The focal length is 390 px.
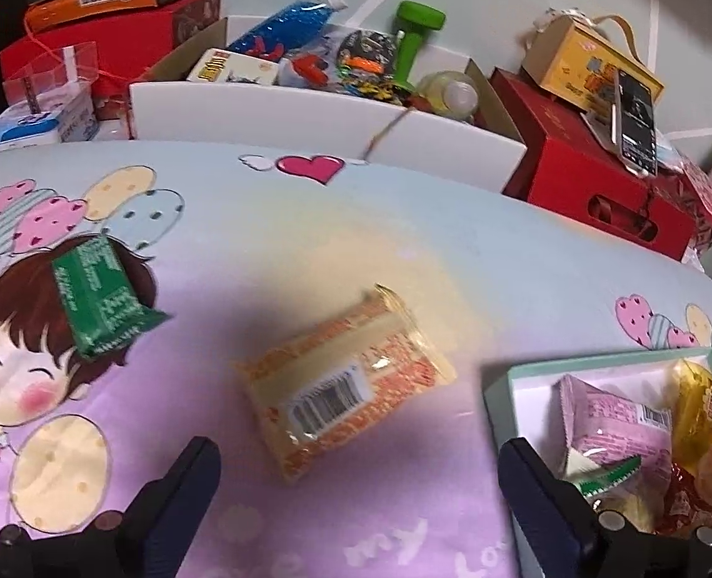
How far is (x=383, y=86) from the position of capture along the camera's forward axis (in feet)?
1.601

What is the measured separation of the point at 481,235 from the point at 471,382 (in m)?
0.137

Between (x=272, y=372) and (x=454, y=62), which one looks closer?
(x=272, y=372)

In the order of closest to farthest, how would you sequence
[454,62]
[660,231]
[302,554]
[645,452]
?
[302,554] < [645,452] < [660,231] < [454,62]

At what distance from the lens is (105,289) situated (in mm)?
181

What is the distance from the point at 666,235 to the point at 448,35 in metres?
0.464

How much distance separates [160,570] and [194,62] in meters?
0.577

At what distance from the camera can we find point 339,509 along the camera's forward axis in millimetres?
160

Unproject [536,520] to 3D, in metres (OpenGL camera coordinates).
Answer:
(0.045, -0.056, -0.075)

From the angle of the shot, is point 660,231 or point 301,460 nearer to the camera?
point 301,460

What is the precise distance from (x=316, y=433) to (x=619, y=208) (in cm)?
49.2

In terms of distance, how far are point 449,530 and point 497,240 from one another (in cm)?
23.0

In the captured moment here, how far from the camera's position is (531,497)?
0.259 feet

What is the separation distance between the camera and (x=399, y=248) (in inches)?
10.74

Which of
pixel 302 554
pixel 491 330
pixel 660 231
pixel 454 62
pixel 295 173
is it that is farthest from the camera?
pixel 454 62

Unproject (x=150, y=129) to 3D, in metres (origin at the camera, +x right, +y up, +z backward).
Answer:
(-0.215, 0.176, -0.341)

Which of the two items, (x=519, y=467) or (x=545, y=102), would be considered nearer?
(x=519, y=467)

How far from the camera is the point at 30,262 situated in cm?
20.3

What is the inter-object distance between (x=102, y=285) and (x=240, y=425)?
0.366 feet

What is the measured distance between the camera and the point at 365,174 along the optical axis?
12.63 inches

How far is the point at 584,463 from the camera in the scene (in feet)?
0.551

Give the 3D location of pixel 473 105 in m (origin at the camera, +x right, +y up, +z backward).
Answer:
(0.136, 0.220, -0.402)

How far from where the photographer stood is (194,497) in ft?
0.263
